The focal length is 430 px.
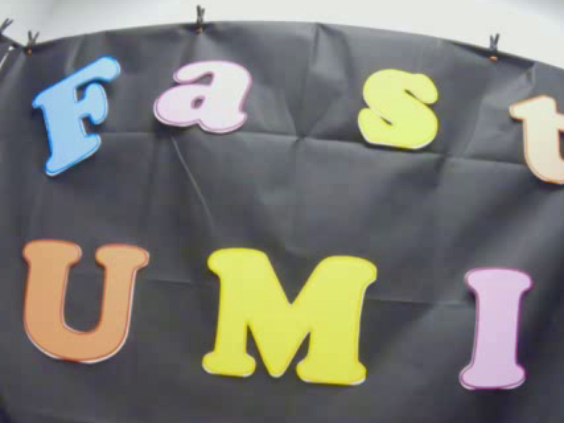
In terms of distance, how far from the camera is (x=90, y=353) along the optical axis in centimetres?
80.1

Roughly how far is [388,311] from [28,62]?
1259 mm

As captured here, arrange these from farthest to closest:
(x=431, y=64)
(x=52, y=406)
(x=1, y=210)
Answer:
(x=431, y=64) → (x=1, y=210) → (x=52, y=406)

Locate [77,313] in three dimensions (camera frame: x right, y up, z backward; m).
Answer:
(-0.450, -0.227, -0.825)

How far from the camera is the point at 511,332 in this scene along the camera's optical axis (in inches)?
31.52

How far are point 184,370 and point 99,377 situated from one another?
19.7cm

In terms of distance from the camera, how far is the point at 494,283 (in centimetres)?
83.5

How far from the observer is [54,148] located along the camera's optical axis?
927mm

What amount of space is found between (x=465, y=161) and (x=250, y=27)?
66.9 cm

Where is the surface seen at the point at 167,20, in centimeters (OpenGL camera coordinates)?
(-32.6, 64.2, -105.6)

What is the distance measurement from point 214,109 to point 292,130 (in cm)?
18.7

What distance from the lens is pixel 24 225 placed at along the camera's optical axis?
2.892ft

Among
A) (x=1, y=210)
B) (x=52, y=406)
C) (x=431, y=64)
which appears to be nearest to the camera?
(x=52, y=406)

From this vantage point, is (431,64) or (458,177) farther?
(431,64)

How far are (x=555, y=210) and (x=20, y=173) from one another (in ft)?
4.250

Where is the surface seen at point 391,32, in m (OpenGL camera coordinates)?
(0.269, 0.572, -1.024)

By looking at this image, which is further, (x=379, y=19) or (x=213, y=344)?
(x=379, y=19)

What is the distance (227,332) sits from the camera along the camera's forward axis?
82.1 centimetres

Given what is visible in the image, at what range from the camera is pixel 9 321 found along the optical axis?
0.811 m

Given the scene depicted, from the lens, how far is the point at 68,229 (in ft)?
2.878

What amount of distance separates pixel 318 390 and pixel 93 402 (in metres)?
0.499

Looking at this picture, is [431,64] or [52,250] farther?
[431,64]

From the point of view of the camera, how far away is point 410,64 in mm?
996
